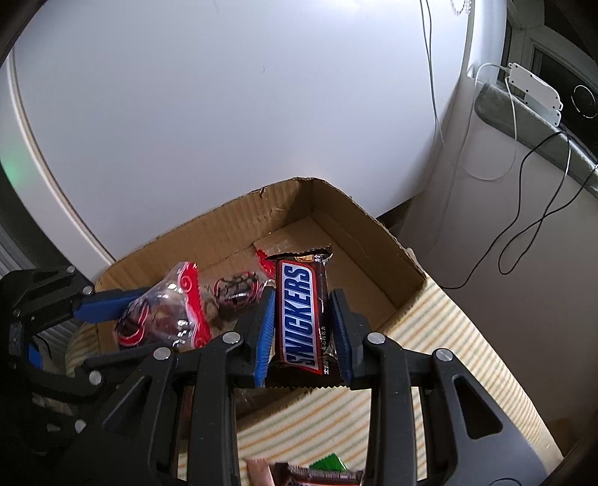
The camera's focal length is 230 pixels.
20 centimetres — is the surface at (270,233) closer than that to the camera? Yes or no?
No.
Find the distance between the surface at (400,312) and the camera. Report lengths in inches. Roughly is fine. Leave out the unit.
6
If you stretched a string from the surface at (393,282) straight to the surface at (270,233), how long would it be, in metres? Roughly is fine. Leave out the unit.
0.14
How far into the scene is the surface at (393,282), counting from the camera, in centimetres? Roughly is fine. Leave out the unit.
19
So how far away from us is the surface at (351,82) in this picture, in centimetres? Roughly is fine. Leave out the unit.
21
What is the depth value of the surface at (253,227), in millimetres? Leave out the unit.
244
